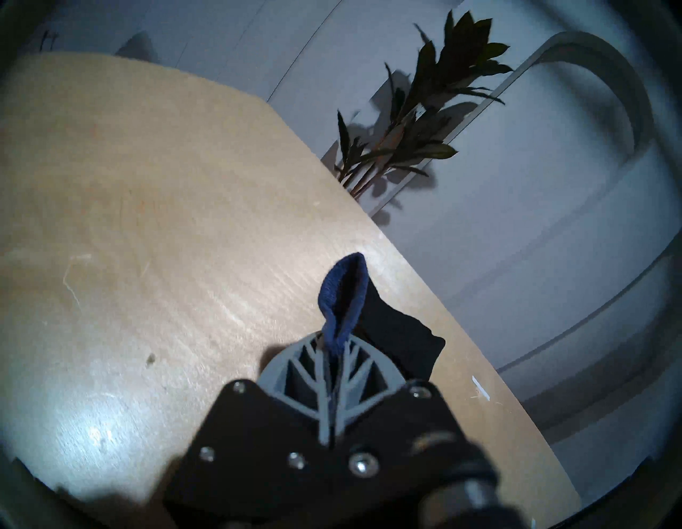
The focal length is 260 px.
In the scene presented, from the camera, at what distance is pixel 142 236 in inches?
6.39

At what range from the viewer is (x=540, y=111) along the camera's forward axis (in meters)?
1.252

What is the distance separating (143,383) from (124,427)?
0.077 feet

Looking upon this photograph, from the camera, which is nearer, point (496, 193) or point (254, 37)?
point (496, 193)

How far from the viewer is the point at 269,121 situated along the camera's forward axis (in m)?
0.457

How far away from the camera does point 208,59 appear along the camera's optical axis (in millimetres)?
1716

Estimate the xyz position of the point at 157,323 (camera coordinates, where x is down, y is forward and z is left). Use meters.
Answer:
(0.035, 0.138, 0.103)

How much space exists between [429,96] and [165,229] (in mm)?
1375

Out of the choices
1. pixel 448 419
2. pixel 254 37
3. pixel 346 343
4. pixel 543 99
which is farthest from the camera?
pixel 254 37

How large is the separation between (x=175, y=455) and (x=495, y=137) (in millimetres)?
1858

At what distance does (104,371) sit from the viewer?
0.105 metres

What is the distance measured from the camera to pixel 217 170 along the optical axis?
0.265m

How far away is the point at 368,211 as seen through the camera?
5.506ft

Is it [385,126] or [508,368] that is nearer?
[385,126]

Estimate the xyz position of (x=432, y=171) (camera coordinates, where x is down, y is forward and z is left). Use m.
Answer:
(-0.588, 1.624, -0.619)

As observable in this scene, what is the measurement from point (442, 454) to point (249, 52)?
2.450 m

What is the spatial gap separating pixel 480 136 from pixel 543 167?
412 mm

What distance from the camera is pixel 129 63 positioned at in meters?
0.275

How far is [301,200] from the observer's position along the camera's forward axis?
34.7 centimetres

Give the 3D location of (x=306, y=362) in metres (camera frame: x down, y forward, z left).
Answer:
(0.039, 0.099, 0.012)

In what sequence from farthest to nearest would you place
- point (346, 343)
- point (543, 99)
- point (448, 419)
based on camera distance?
point (543, 99)
point (346, 343)
point (448, 419)

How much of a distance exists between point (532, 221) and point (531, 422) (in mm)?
1411

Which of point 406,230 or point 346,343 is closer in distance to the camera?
point 346,343
